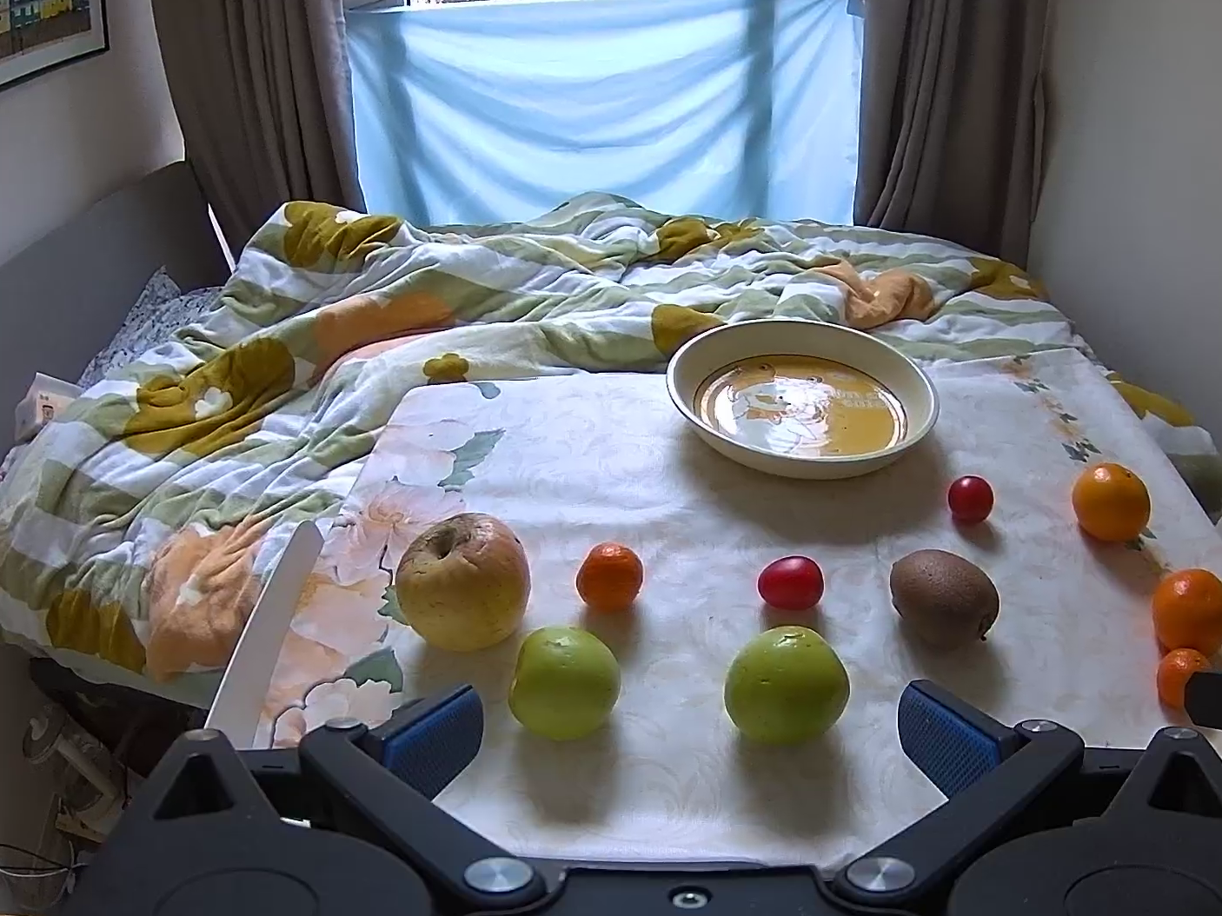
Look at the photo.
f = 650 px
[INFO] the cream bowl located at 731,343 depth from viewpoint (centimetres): 51
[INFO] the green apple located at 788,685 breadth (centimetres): 5
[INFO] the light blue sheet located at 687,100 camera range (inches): 52
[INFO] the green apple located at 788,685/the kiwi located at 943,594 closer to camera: green apple
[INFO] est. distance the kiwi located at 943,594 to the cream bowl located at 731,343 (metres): 0.29
